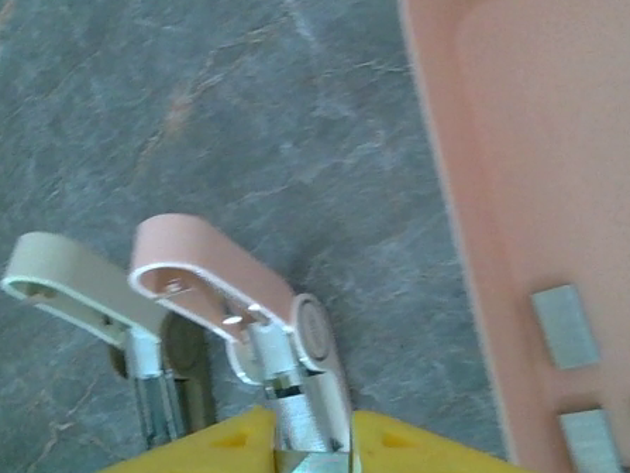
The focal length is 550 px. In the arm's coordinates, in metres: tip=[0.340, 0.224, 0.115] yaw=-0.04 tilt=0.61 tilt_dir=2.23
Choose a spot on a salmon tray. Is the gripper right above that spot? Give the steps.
Salmon tray: at (479, 137)
Spot straight below the gripper: (321, 435)
Gap right in the image ≈ 0.013 m
Gap up in the image ≈ 0.066 m
Image right, in the arm's axes = (cos(yaw), sin(yaw)) = (cos(-0.04), sin(-0.04)) = (0.999, -0.040)
Image up, in the arm's axes = (-sin(yaw), cos(yaw)) = (0.040, 0.999)
Move = gap right · image right + gap up · image up = 0.013 · (0.999, -0.040) + 0.066 · (0.040, 0.999) = (0.016, 0.065) m
Target = tip + move = (0.340, 0.224) + (0.016, 0.065) = (0.356, 0.289) m
Length of the move = √(0.016² + 0.065²) = 0.067 m
Lined up (within 0.02 m)? 0.067 ≥ 0.02, so no
